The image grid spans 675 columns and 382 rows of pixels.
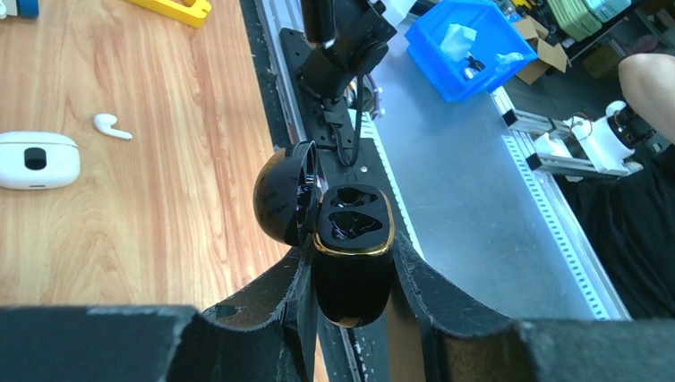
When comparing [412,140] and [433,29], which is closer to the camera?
[412,140]

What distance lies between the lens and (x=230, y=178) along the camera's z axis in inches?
15.39

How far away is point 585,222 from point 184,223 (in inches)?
39.01

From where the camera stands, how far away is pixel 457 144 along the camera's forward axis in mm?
646

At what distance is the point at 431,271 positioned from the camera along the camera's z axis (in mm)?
101

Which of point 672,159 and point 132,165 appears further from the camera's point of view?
point 672,159

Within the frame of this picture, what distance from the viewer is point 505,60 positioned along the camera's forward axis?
629 mm

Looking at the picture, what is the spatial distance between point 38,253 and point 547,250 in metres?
0.661

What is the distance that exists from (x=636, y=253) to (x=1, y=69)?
1167 millimetres

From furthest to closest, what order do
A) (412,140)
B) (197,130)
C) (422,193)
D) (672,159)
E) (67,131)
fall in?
(672,159) > (412,140) > (422,193) > (197,130) > (67,131)

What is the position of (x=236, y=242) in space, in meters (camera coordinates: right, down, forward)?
(-0.092, 0.048, 0.361)

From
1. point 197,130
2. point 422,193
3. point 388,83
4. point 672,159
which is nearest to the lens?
point 197,130

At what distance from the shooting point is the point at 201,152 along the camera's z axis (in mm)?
388

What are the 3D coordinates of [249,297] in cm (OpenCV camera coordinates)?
(-1.9, 2.3, 8.4)

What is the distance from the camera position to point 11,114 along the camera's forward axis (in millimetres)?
318

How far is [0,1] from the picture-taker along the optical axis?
335 millimetres

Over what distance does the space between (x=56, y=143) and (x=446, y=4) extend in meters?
0.619

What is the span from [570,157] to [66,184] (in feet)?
3.106

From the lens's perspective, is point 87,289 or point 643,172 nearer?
point 87,289

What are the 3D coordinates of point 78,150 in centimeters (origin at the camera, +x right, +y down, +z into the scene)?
(-20.4, -3.2, 31.3)

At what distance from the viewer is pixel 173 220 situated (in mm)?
341

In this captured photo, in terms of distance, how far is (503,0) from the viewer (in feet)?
11.879

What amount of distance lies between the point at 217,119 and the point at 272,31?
19.5cm
